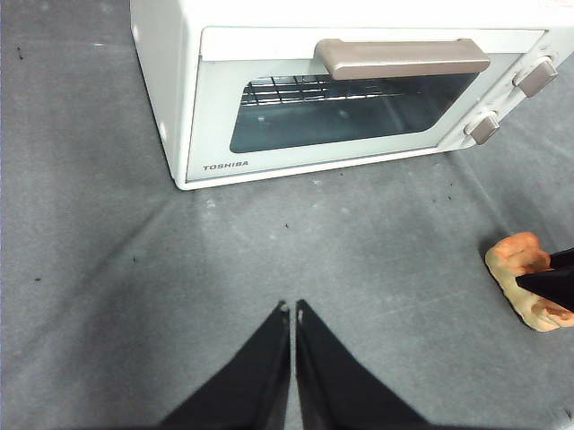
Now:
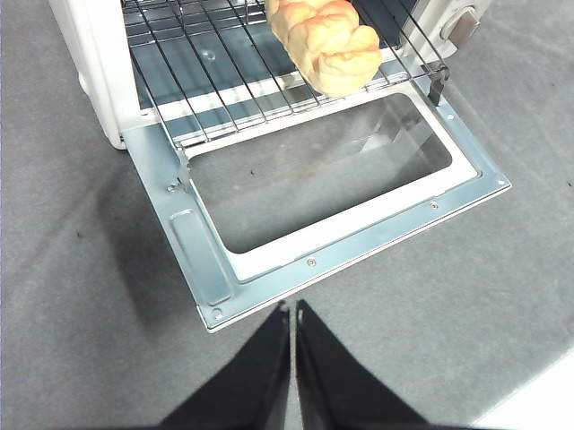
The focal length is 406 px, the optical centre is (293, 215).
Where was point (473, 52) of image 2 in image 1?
[490, 146]
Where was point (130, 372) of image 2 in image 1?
[161, 390]
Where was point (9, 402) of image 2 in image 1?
[53, 402]
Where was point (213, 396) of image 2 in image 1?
on the gripper
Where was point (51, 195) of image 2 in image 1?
[115, 222]
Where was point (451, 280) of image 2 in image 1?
[452, 350]
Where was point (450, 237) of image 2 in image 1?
[455, 310]
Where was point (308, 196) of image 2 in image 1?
[333, 254]
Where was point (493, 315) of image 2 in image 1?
[487, 388]
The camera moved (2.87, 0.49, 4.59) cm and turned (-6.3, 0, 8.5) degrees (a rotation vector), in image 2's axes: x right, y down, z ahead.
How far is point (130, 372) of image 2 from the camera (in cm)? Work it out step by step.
In image 1: (161, 390)
Lens distortion: small
Without the rotation = (161, 390) rotated by (6.3, 0, -8.5) degrees = (189, 356)
Disparity in x = 189 - 130 = 59 px
Pixels from centre = 189 - 293 = -104 px
Depth = (focal length * move right - pixels from centre * move ahead) / disparity = (406 * 2.87 - (-104) * 4.59) / 59 = (1165.22 - (-477.36)) / 59 = 1642.58 / 59 = 27.8 cm
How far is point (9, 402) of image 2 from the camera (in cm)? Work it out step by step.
In image 1: (53, 402)
Lens distortion: small
Without the rotation = (53, 402) rotated by (6.3, 0, -8.5) degrees = (90, 382)
Disparity in x = 90 - 9 = 81 px
Pixels from centre = 90 - 293 = -203 px
Depth = (focal length * move right - pixels from centre * move ahead) / disparity = (406 * 2.87 - (-203) * 4.59) / 81 = (1165.22 - (-931.77)) / 81 = 2096.99 / 81 = 25.9 cm
